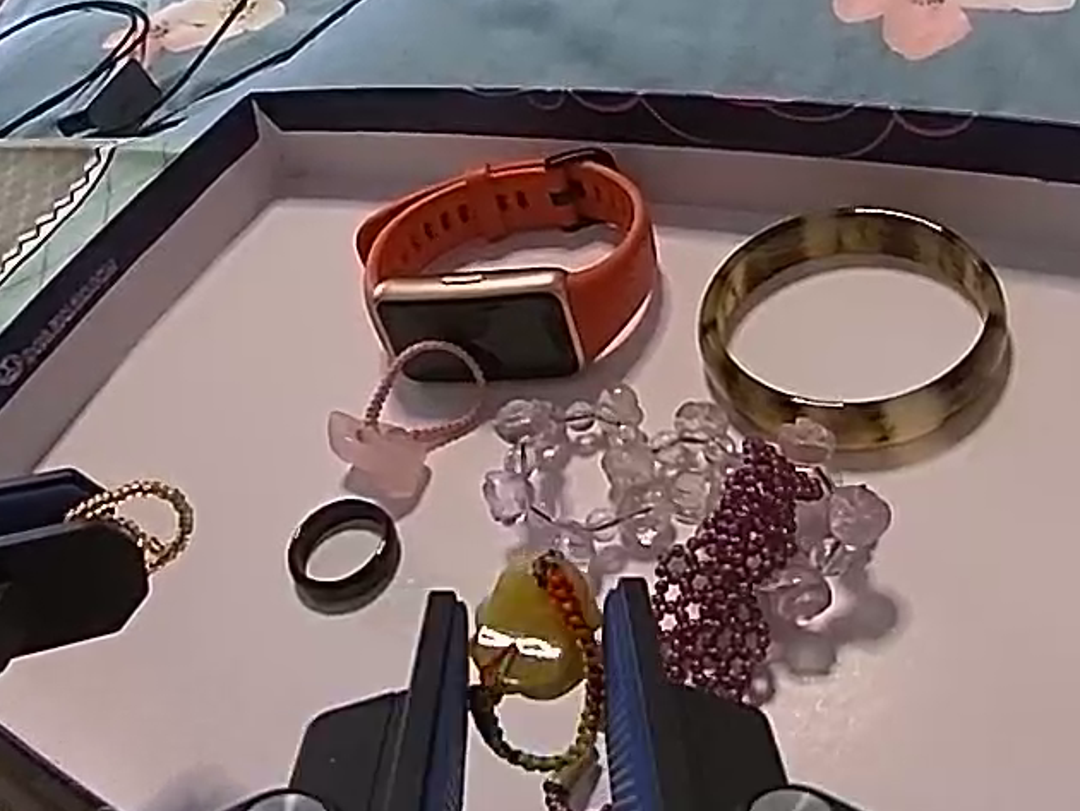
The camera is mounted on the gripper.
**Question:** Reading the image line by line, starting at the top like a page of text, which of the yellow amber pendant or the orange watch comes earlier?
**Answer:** The orange watch.

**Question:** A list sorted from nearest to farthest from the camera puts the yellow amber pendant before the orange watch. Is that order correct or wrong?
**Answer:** Correct.

